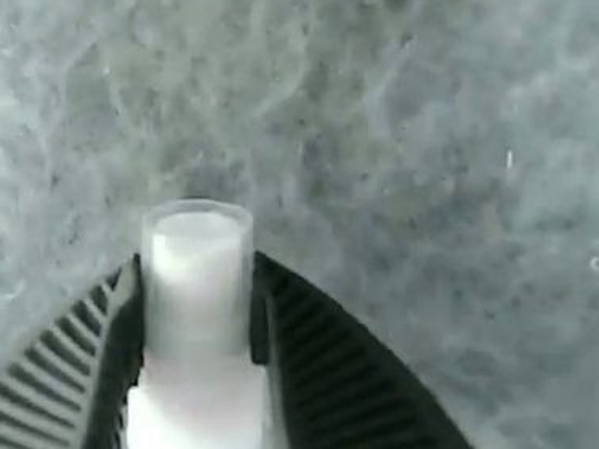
Prompt: Please report the distance between the lens and the surface at <343, 129>. Measure in m.
Response: Somewhere near 0.146 m.

Prompt: Say the depth of the surface at <474, 21>. Measure in m.
Response: I'd say 0.144 m.

Prompt: Give the depth of the surface at <529, 441> relative to the camera. Measure in m.
Response: Around 0.150 m.

